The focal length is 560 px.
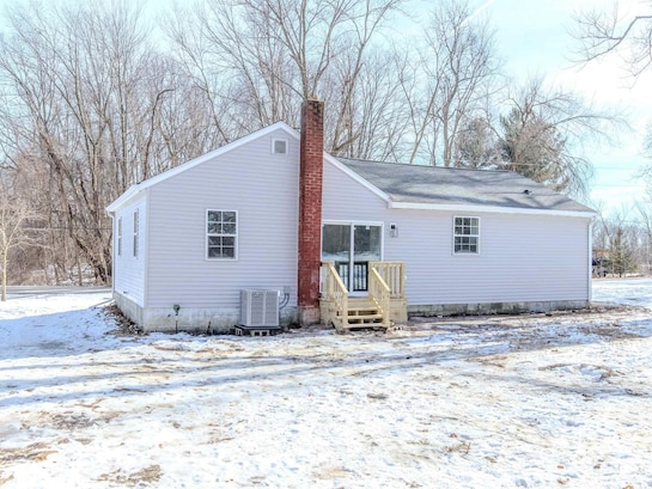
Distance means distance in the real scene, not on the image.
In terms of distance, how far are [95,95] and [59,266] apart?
29.5 feet

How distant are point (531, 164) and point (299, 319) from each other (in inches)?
913

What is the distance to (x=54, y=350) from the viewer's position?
9.06m

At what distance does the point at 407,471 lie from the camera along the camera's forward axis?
3940 mm

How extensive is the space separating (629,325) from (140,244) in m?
10.2

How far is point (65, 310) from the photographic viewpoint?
14.2 metres

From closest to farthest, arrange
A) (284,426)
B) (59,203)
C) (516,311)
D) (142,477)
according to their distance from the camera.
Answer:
(142,477) → (284,426) → (516,311) → (59,203)

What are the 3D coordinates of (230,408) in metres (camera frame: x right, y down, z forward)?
(-0.95, 1.62, 5.61)

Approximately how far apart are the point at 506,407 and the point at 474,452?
1.52 meters

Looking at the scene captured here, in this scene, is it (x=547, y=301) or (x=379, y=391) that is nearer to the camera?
(x=379, y=391)

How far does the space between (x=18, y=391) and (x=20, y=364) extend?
1858mm

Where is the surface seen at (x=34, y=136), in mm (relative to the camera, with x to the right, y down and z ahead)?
(-14691, -5427, 28864)

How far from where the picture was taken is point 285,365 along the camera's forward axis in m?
7.86

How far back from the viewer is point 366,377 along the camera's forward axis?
7053 millimetres

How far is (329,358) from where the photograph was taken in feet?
27.6

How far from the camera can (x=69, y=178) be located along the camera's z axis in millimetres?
28550

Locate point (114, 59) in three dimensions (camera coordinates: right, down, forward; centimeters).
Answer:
(-1069, -938, 2882)

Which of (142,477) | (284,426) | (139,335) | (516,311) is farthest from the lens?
(516,311)

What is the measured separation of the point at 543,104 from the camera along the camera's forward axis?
105 feet

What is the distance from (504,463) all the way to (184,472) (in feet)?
7.50

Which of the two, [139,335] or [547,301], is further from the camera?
[547,301]

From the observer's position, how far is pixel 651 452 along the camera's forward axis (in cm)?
424
